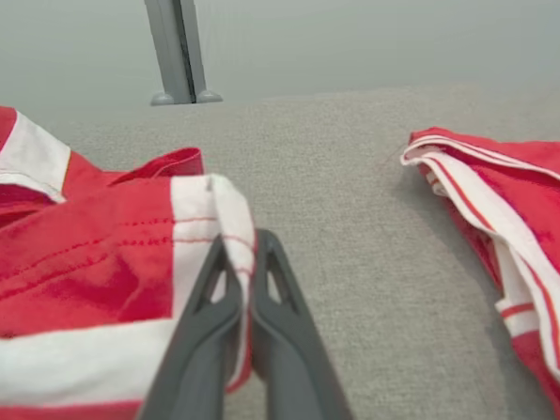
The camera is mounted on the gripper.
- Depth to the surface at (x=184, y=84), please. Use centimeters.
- 68 cm
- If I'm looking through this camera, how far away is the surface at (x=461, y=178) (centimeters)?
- 23 cm
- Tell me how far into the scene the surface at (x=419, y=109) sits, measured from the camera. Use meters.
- 0.36 m
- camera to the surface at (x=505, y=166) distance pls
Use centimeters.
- 23 cm
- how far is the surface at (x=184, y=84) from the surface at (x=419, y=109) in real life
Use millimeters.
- 417 mm
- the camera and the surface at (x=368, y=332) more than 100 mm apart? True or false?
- true
